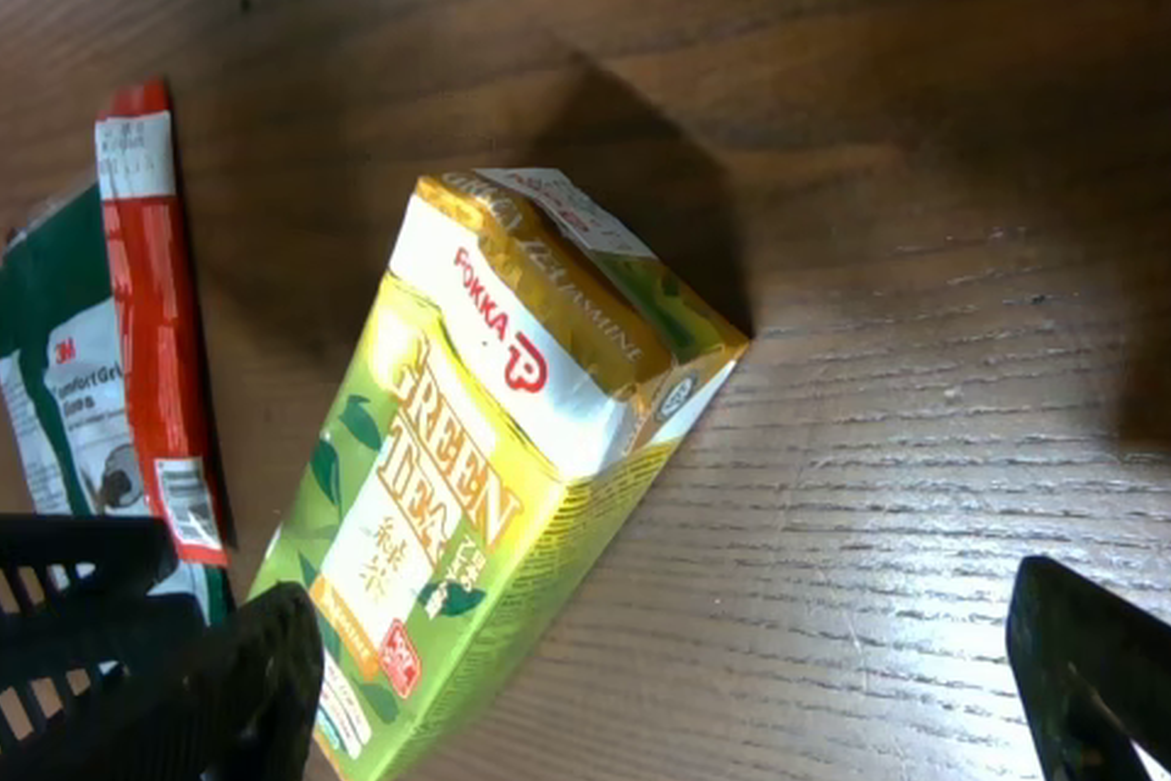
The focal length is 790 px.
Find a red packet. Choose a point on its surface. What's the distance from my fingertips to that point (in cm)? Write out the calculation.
Where the fingertips would meet: at (642, 641), depth ≈ 9.5 cm
Red packet: at (132, 133), depth ≈ 24.1 cm
Ahead = object depth − fingertip depth = 24.1 − 9.5 = 14.6 cm
Right of the fingertips ≈ -15.7 cm
Down from the fingertips ≈ -10.2 cm
Straight-line distance = √(ahead² + right² + down²) = √(14.6² + (-15.7)² + (-10.2)²) = 23.7 cm
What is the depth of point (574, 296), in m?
0.12
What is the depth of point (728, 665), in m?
0.16
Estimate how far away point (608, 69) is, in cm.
15.0
